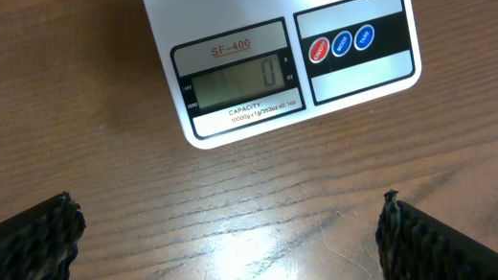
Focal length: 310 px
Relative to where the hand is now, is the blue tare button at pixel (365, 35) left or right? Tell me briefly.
Right, judging by the image.
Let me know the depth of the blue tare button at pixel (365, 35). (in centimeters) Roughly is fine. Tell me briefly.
Estimated at 18cm.
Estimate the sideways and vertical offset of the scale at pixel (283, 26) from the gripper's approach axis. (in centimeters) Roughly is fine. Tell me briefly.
You'd move 3cm to the right and 4cm up.
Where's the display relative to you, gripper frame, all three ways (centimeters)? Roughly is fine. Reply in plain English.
To get to the display: 0cm to the right, 1cm up and 10cm forward.
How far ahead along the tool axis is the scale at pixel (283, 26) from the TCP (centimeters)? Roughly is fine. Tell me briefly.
Close to 11cm.
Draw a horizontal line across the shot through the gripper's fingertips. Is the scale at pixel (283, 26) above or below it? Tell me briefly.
In the shot, the scale at pixel (283, 26) is above the gripper's fingertips.
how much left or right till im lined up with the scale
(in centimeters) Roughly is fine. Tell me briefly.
Looks like 3cm to the right.
